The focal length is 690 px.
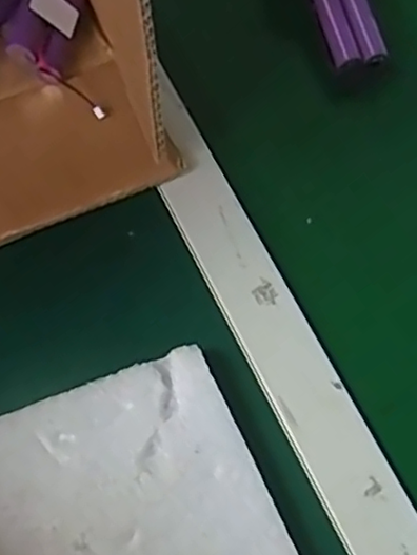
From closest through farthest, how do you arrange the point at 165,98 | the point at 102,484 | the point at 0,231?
the point at 102,484 → the point at 0,231 → the point at 165,98

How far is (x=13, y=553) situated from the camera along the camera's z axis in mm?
306

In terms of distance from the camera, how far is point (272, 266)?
1.339ft

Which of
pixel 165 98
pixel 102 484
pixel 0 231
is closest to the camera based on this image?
pixel 102 484

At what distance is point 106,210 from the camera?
42.1 cm

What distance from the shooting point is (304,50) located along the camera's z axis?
50.2cm

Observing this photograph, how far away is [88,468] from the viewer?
0.329 meters

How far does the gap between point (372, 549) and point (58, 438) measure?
164 millimetres

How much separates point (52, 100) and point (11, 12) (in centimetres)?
6.5

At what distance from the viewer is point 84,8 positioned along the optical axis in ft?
1.580

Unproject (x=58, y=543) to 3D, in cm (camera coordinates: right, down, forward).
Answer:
(-7.0, 12.4, 30.9)

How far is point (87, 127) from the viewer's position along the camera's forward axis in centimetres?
44.7

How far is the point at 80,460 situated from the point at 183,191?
17.9 centimetres

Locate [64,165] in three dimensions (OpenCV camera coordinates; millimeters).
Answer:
(-86, -65, 432)

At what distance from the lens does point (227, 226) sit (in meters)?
0.419

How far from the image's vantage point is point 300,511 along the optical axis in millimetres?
328

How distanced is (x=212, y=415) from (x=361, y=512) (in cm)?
8.9

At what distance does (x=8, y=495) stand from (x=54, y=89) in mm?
264

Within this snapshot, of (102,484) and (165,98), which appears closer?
(102,484)

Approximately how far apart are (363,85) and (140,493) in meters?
0.321

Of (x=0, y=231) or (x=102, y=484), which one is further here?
(x=0, y=231)

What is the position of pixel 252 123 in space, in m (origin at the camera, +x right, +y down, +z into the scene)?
(0.032, -0.107, 0.511)
